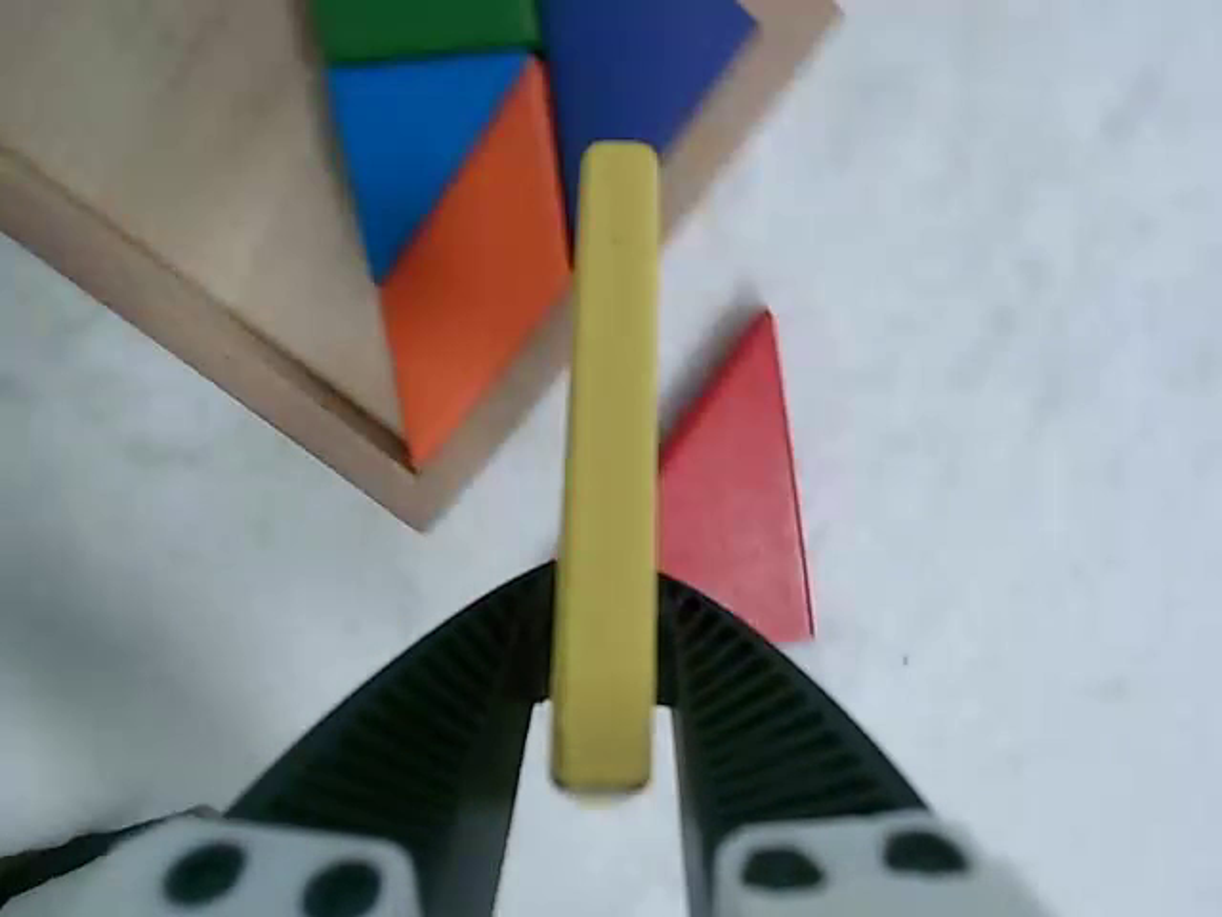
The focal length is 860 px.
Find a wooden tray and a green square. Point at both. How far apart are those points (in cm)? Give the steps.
Wooden tray: at (167, 176), depth ≈ 15.3 cm
Green square: at (358, 29), depth ≈ 13.6 cm
Gap across the image ≈ 4.3 cm
Depth gap = 15.3 − 13.6 = 1.7 cm
Total distance = √(gap across the image² + depth gap²) = √(4.3² + 1.7²) = 4.6 cm
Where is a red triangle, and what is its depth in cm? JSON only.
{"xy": [728, 491], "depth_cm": 16.9}
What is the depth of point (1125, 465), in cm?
17.8
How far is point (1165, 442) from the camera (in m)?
0.176
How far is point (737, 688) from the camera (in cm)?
10.1
